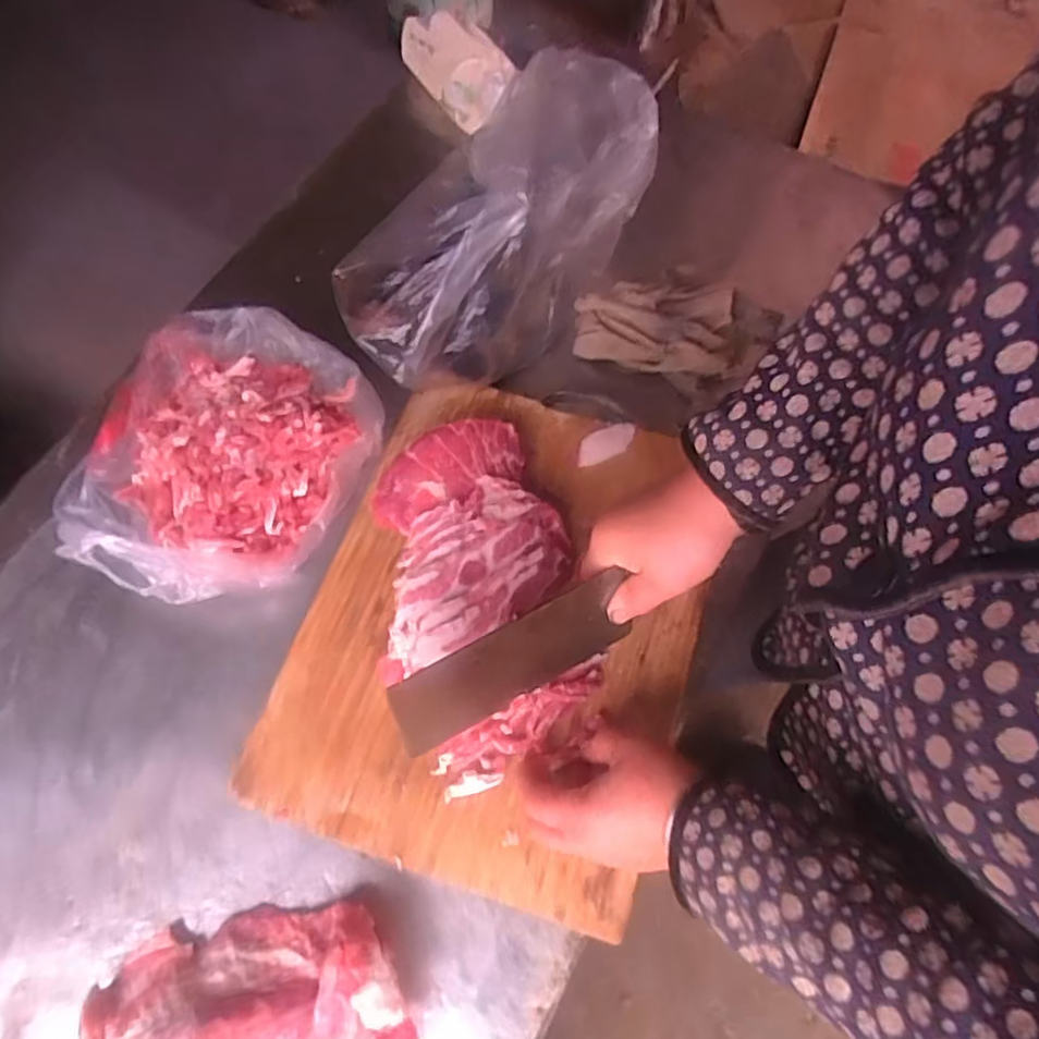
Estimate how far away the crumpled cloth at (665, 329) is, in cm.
68.7
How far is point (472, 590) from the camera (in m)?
0.534
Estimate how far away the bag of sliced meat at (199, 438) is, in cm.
59.8
